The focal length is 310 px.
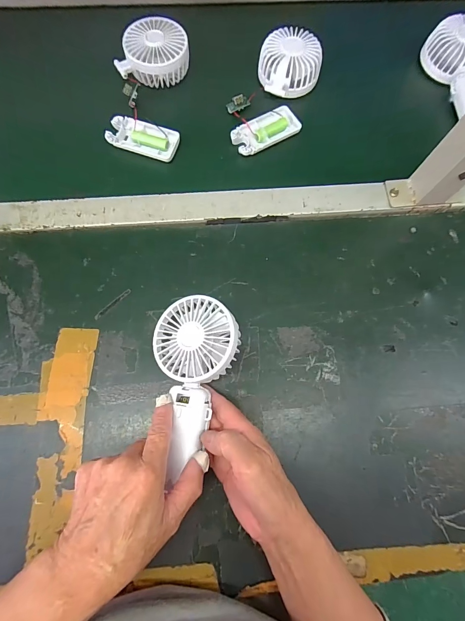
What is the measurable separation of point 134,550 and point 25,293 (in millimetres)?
298

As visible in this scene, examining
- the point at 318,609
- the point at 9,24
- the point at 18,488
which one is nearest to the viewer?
the point at 318,609

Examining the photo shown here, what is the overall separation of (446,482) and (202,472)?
10.11 inches

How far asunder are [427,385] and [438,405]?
23mm

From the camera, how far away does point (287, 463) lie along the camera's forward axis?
326 mm

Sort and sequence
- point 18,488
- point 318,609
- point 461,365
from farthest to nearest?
point 461,365, point 18,488, point 318,609

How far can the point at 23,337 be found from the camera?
1.164 ft

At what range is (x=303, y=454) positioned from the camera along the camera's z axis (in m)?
0.330

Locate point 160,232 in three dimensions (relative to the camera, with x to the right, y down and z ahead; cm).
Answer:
(-9.2, -9.8, 39.3)

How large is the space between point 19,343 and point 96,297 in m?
0.097

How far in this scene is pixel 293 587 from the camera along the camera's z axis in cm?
25.3

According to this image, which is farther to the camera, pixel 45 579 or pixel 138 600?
pixel 138 600

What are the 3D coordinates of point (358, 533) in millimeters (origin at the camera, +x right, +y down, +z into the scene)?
(124, 218, 305)

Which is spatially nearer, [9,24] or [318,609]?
[318,609]

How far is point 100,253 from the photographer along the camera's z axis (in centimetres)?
38.6

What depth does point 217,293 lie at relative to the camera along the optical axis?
1.242ft

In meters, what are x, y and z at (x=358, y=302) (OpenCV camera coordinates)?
(0.153, -0.010, 0.379)

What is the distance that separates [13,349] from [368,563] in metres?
0.432

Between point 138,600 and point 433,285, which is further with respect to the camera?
point 433,285

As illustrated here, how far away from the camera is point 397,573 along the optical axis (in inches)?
11.77

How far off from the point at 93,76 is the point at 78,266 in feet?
1.310

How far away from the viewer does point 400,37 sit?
0.501 metres

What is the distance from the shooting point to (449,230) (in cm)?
40.8
